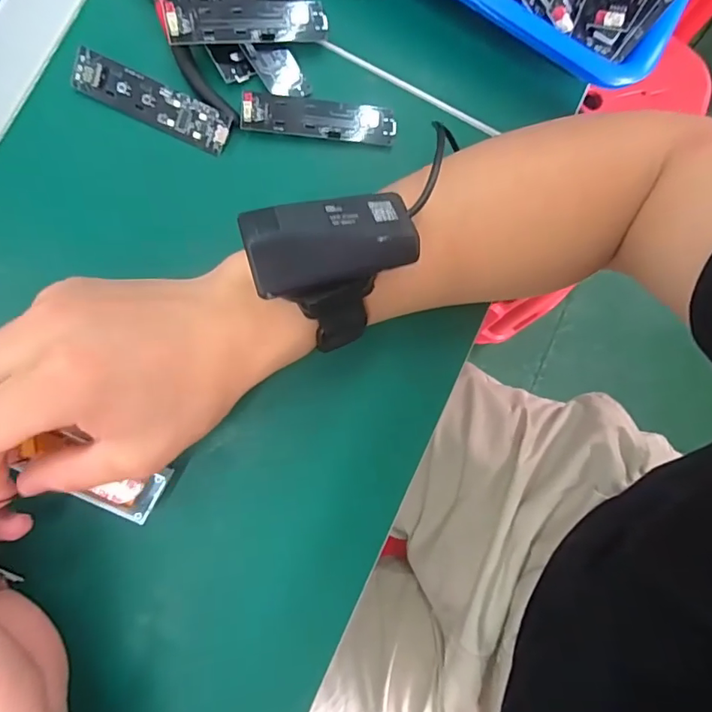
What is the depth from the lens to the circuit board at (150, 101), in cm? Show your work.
Edge pixels: (73, 66), (228, 138)
True size parallel to the image plane ≈ 9.9 cm
Size in pixels = √((228 − 73)² + (138 − 66)²) = 171 px
Focal length ≈ 510 px
Depth = focal length × true size ÷ size in pixels = 510 × 9.9 ÷ 171 = 29.5 cm
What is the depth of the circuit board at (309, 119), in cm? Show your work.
Edge pixels: (241, 110), (396, 129)
True size parallel to the image plane ≈ 9.3 cm
Size in pixels = √((396 − 241)² + (129 − 110)²) = 156 px
Depth = focal length × true size ÷ size in pixels = 510 × 9.3 ÷ 156 = 30.4 cm
